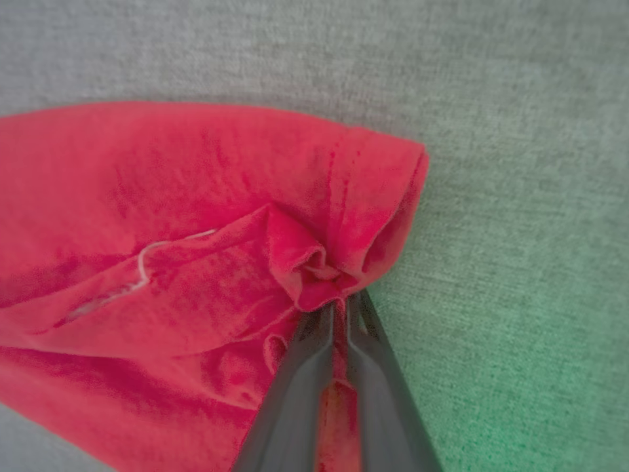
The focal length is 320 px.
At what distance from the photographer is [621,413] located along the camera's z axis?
0.074 meters

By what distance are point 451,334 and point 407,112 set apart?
0.193 feet

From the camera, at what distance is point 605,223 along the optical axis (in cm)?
6.9

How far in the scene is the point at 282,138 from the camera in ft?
0.253

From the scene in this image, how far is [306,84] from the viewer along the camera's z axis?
83 millimetres

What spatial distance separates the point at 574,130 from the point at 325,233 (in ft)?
0.203

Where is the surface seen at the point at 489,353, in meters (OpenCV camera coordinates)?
(0.046, 0.031, 0.082)

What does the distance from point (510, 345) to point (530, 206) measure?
3.6cm

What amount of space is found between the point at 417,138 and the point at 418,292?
0.130ft

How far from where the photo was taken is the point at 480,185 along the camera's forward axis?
7.6 cm

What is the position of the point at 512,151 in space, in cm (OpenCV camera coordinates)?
(4.7, -2.0, 7.2)

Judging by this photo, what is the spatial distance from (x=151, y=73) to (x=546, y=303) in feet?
0.408

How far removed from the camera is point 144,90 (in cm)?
9.7

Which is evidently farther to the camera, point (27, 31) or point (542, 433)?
point (27, 31)

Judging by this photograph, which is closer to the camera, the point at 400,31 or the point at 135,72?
the point at 400,31

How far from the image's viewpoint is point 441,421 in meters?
0.090

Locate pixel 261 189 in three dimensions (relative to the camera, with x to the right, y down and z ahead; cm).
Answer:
(-1.3, -1.2, 8.3)

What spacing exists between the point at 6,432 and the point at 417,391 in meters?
0.200

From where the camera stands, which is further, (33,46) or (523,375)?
(33,46)

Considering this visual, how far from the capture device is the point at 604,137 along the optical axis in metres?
0.067

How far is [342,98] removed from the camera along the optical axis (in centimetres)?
8.1
